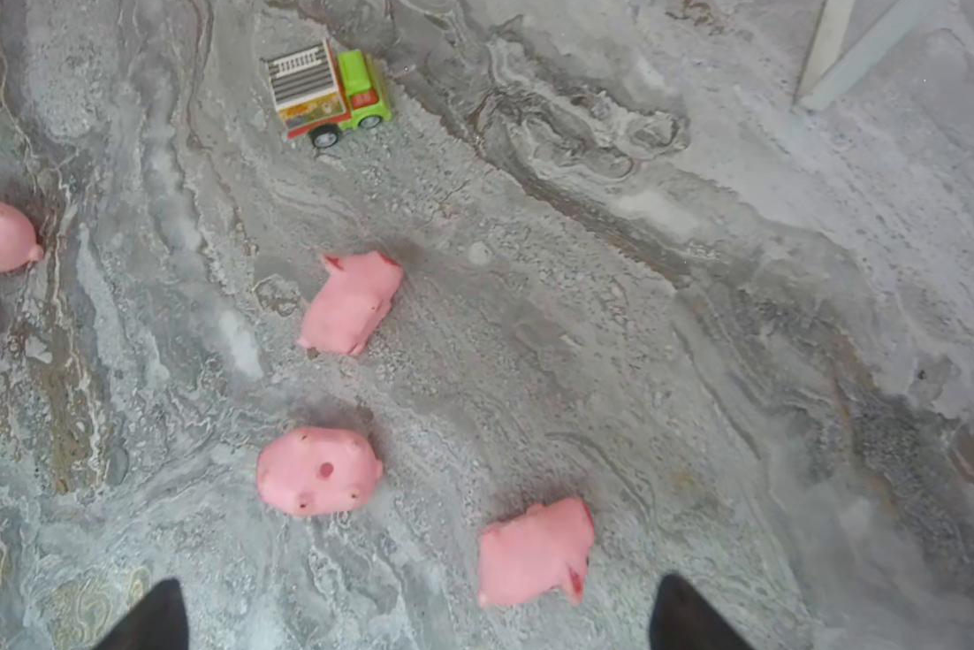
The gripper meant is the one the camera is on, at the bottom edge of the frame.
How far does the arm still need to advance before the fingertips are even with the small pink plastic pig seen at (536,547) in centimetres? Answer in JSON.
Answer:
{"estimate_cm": 8.9}
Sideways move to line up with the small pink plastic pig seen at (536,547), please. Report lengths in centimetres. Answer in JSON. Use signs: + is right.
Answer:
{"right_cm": 4.4}
